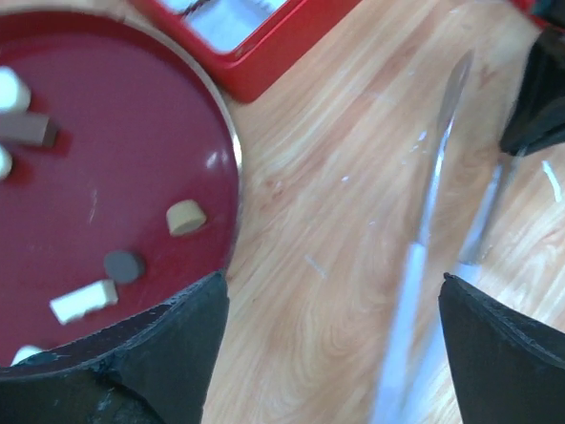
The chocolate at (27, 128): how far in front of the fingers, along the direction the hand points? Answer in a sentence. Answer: In the pointing direction, the distance still to close between the jaws and the chocolate at (27, 128) is 16.9 cm.
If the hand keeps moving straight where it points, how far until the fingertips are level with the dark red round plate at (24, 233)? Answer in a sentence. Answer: The approach depth from the fingertips to the dark red round plate at (24, 233) is about 11.1 cm.
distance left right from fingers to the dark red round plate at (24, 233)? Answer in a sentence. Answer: The lateral shift required before the jaws line up with the dark red round plate at (24, 233) is 23.3 cm left.
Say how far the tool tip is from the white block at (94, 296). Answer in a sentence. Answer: Measured at the fingertips, my distance to the white block at (94, 296) is 21.0 cm.
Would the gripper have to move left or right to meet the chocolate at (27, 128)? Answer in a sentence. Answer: To line up with the chocolate at (27, 128), the gripper must shift left.
